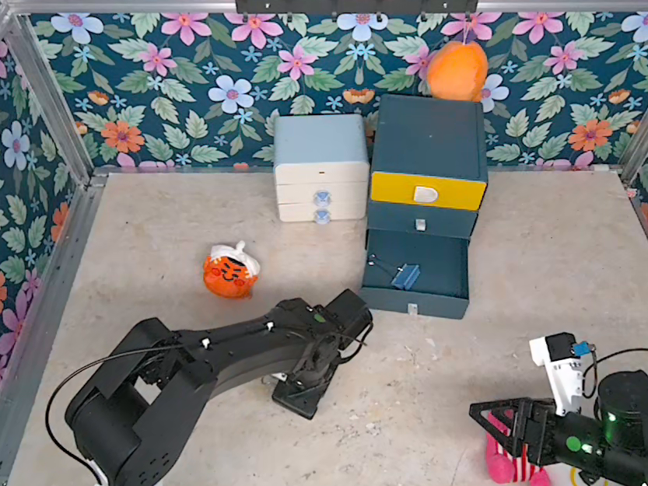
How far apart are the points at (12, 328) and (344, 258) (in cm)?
61.3
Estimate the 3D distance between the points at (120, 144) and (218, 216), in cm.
28.0
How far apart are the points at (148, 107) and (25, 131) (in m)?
0.229
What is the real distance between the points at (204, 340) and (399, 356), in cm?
50.4
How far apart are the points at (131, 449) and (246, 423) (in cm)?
44.3
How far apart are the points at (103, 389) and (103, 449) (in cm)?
4.9
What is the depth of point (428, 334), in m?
0.985
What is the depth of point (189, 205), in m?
1.177
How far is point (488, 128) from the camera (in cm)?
119.3
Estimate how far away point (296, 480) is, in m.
0.836
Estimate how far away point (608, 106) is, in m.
1.149
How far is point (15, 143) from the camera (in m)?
1.033
